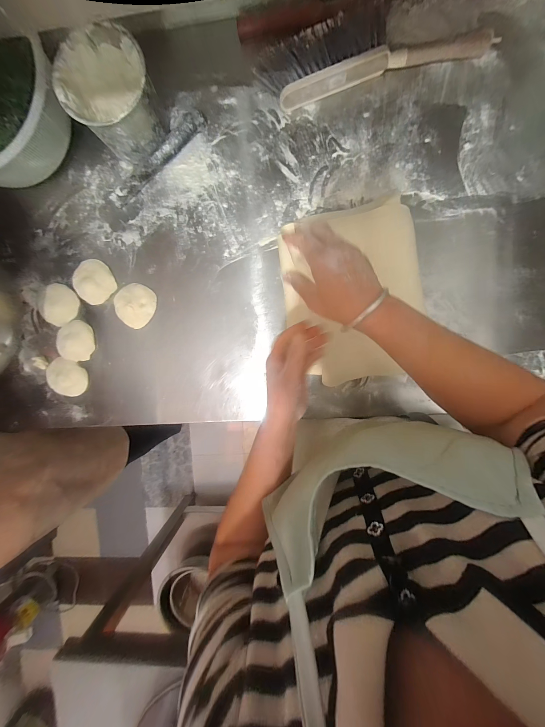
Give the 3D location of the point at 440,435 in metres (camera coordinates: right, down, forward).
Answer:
(0.162, 0.070, 0.243)

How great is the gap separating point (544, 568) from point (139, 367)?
0.620 meters

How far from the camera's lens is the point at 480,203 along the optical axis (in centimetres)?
47.5

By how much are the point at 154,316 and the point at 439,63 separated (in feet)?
2.366

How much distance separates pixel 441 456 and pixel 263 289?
0.420m

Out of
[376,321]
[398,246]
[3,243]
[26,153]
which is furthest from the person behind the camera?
[3,243]

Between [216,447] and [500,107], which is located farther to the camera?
[216,447]

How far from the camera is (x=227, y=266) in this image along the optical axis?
522 millimetres

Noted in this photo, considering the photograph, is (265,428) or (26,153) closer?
(265,428)

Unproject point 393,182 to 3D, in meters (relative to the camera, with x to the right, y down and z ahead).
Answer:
(0.231, -0.345, 0.480)

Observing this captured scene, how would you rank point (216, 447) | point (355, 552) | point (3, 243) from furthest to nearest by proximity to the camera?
point (216, 447), point (3, 243), point (355, 552)

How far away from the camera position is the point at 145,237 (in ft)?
1.738

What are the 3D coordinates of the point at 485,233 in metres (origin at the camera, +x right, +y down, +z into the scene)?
(0.403, -0.246, 0.477)

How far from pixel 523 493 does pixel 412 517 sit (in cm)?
7.3

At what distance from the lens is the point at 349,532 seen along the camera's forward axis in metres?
0.209

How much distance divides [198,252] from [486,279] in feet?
1.864

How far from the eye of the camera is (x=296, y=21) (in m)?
0.450

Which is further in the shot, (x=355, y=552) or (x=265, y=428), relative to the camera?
(x=265, y=428)

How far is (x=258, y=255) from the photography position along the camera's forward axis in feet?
1.693

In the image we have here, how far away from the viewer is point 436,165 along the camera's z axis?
47.7cm

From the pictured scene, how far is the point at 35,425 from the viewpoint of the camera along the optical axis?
1.833 ft

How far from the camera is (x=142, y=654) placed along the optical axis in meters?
0.794

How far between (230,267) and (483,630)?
0.553 m
